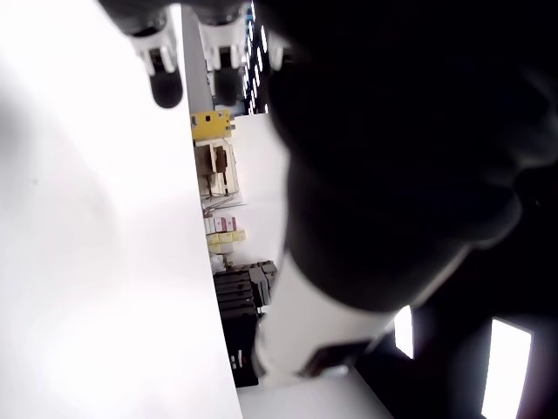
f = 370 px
The distance from the camera to the spot at pixel (73, 374) is ninety-two millimetres.
The spot at pixel (39, 378) appears at a camera distance of seventy-two millimetres.
The spot at pixel (19, 81) is at a depth of eighty-four millimetres.
The depth of the spot at pixel (508, 328) is one thousand seven hundred eleven millimetres.
